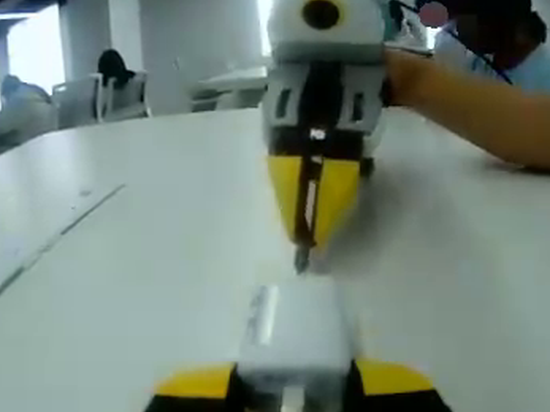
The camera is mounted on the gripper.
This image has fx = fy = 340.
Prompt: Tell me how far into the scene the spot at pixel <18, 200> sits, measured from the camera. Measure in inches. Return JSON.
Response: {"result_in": 13.5}

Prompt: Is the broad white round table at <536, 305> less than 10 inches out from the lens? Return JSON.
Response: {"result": true}

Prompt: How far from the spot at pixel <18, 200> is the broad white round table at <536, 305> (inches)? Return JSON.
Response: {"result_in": 20.7}

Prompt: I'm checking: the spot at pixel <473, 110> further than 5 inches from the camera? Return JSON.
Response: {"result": true}

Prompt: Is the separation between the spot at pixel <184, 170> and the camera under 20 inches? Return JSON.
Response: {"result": true}

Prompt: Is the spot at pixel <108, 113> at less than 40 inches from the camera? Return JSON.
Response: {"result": false}

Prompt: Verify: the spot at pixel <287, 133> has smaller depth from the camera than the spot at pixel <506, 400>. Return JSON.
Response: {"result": false}

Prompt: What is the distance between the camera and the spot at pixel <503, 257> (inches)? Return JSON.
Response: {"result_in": 7.0}

